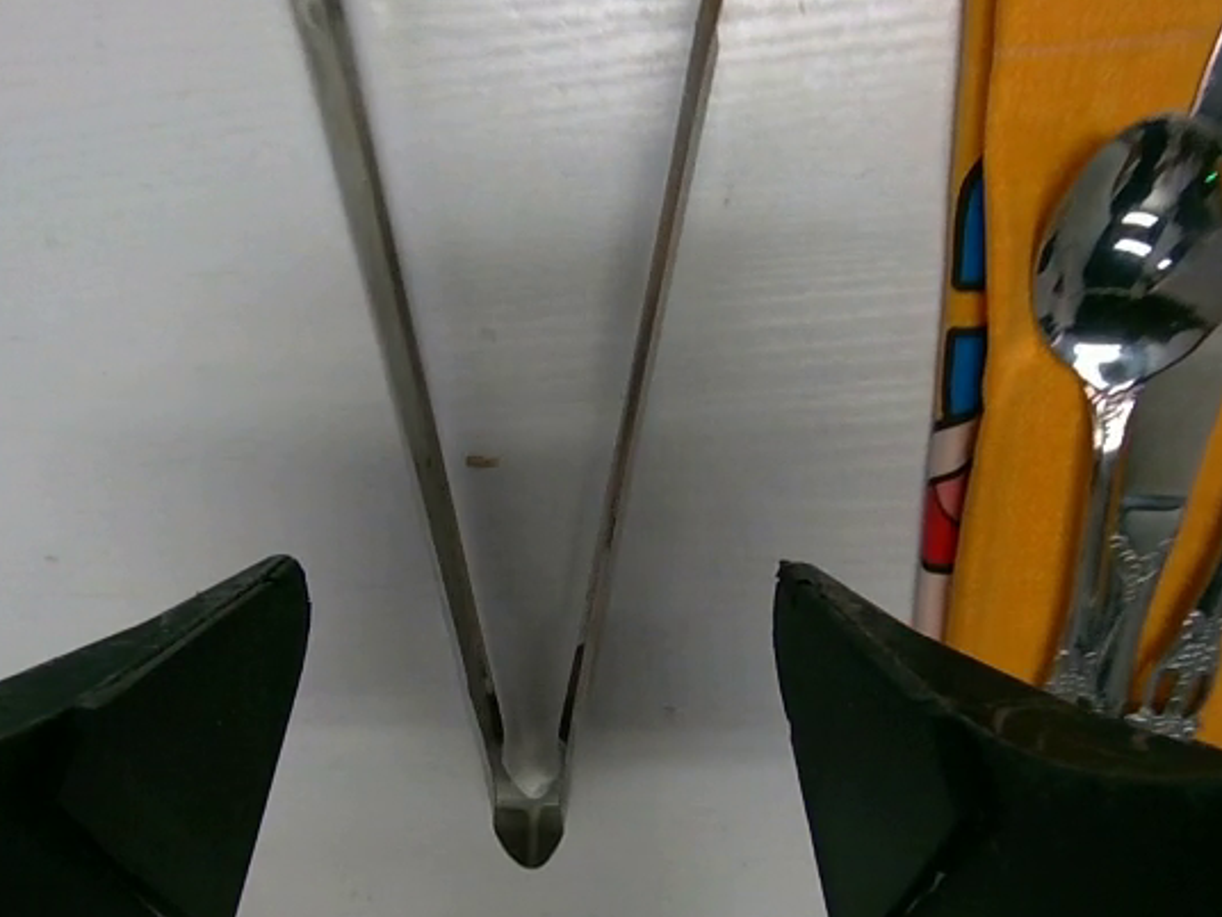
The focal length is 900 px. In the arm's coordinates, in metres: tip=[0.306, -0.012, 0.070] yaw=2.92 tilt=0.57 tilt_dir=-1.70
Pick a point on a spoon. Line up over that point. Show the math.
Spoon: at (1145, 249)
Spot straight below the gripper: (563, 473)
Error right in the picture: about 0.107 m
Error up in the picture: about 0.052 m
Picture right, in the arm's axes = (cos(yaw), sin(yaw)) = (cos(2.92), sin(2.92)) = (-0.976, 0.220)
Picture up, in the arm's axes = (-sin(yaw), cos(yaw)) = (-0.220, -0.976)
Move = error right * picture right + error up * picture up = 0.107 * (-0.976, 0.220) + 0.052 * (-0.220, -0.976) = (-0.116, -0.027) m
Target = tip + move = (0.306, -0.012) + (-0.116, -0.027) = (0.190, -0.039) m
Distance to move = sqrt((-0.116)^2 + (-0.027)^2) = 0.119 m
Lined up before the move (within 0.02 m)? 0.119 >= 0.02, so no
